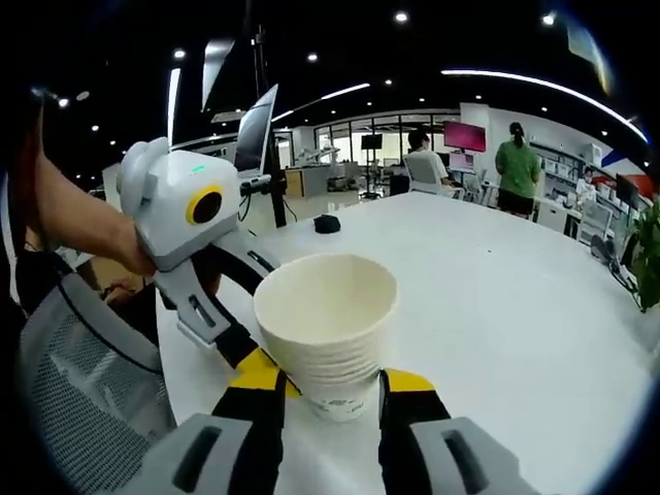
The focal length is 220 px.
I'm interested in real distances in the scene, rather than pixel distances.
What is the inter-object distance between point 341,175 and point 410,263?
5.226 meters

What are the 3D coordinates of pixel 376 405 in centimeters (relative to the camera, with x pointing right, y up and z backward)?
(4.0, -12.4, -15.9)

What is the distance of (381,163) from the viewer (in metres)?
4.948

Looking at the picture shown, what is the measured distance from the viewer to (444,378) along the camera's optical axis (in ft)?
0.566

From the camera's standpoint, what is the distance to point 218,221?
13.8 centimetres

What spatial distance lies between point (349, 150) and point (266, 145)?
19.234ft

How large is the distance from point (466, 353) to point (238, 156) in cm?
78.1

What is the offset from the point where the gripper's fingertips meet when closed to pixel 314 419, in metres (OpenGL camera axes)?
(-0.026, -0.077, -0.025)

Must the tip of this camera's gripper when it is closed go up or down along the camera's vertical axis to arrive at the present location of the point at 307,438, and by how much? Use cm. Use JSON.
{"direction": "down", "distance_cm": 8.6}

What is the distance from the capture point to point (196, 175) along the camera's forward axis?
103mm

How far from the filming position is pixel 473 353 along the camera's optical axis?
0.192m

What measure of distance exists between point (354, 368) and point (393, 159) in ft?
18.608

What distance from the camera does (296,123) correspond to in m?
5.365

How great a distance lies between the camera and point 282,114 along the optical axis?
470.6cm

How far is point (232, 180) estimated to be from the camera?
0.126m

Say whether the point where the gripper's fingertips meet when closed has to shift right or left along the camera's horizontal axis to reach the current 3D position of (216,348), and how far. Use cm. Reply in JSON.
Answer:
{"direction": "left", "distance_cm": 8.9}

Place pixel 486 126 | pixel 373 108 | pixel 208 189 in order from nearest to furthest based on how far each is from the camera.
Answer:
pixel 208 189
pixel 486 126
pixel 373 108

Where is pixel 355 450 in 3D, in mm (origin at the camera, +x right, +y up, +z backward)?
(19, -145, -124)

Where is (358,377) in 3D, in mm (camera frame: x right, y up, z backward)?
(13, -53, -93)

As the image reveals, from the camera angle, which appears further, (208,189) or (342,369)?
(208,189)

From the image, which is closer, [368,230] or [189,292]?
[189,292]

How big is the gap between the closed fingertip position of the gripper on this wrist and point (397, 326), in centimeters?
14.0

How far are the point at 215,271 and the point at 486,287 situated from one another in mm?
383

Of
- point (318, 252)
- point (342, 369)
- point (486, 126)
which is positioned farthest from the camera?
point (486, 126)

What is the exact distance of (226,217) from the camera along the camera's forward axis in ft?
0.473

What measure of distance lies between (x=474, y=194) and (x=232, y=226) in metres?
3.960

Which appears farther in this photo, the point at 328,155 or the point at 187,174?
the point at 328,155
